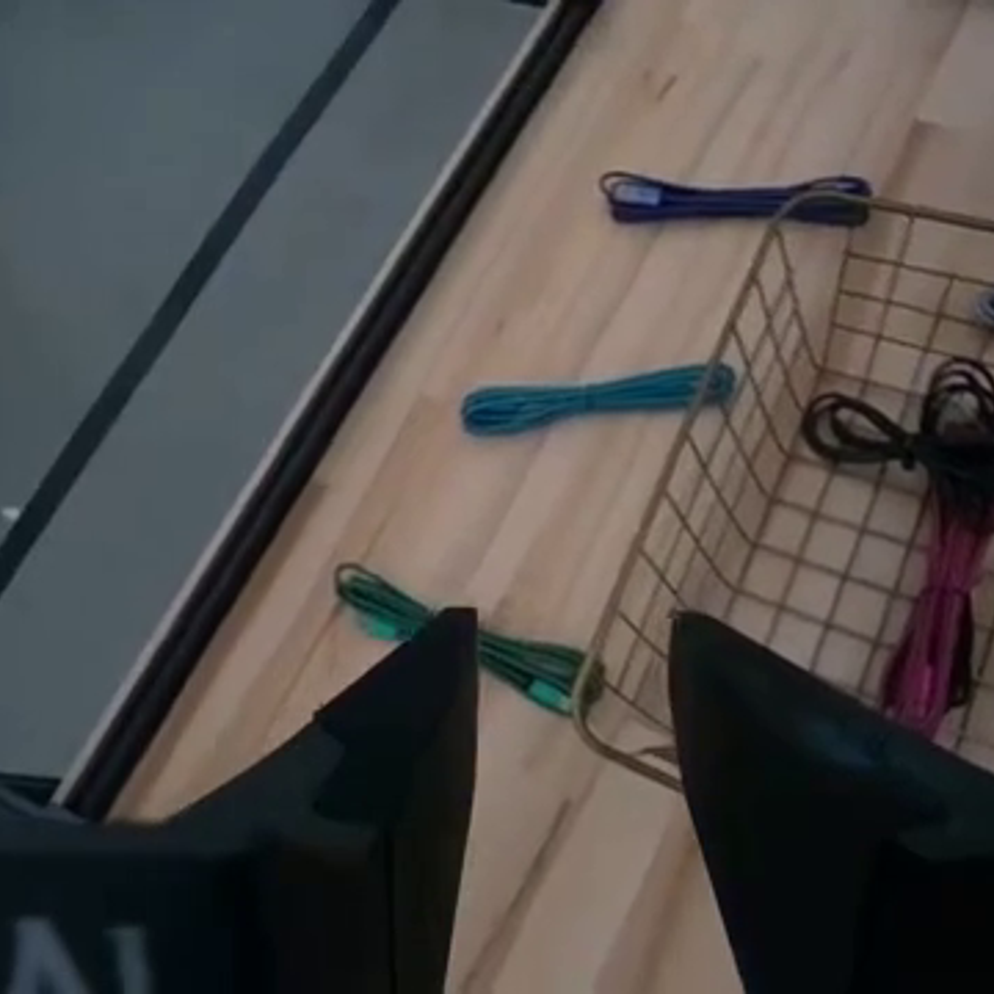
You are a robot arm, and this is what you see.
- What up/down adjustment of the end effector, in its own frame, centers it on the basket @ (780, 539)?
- 132 mm down.
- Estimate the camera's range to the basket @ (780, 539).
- Roughly 496 mm.
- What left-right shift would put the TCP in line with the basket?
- 141 mm right.
